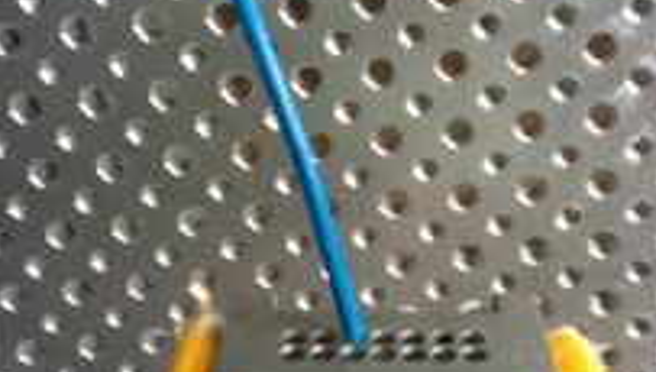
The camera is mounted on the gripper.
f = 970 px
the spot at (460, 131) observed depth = 11.0 in.
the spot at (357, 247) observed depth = 11.4 in.
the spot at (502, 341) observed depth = 4.8 in.
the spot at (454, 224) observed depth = 11.2 in.
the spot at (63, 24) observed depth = 10.6 in.
